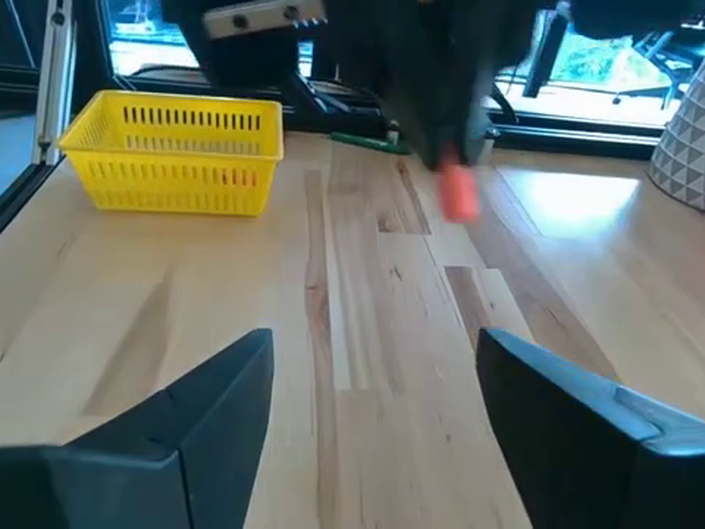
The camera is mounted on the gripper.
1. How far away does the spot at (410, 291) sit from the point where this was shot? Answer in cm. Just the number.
33.0
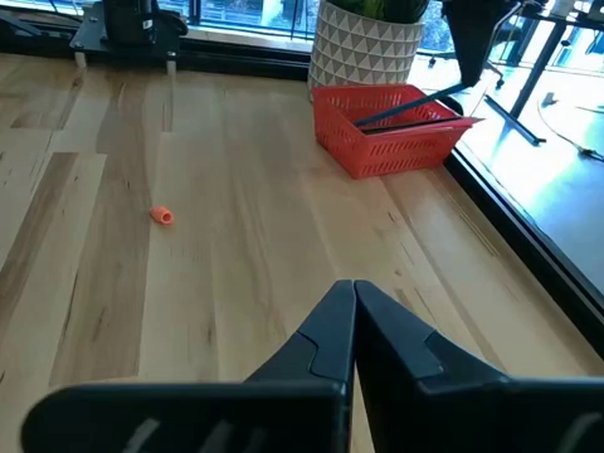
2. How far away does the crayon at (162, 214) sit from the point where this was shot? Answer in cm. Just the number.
32.8
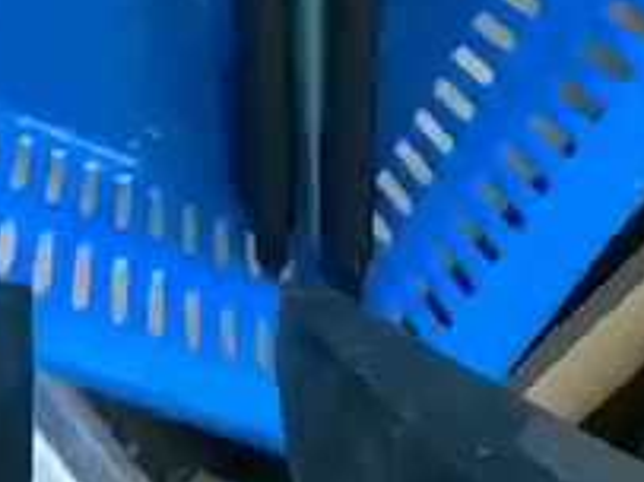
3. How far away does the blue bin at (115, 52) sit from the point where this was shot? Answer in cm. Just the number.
19.6
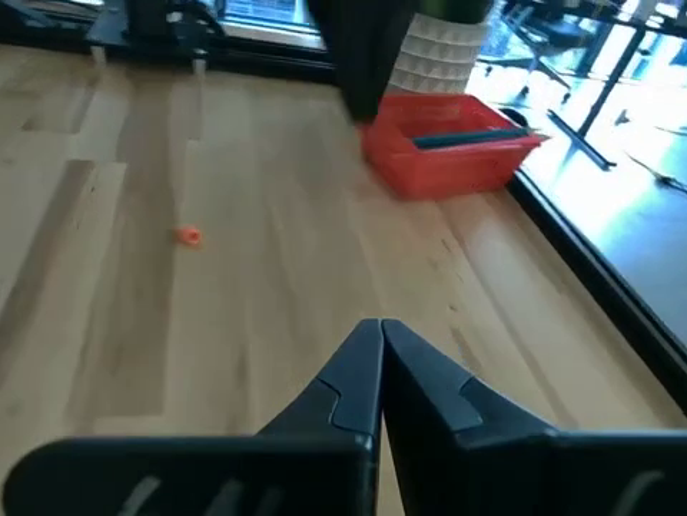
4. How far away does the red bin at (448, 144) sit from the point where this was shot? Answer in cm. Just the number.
44.3
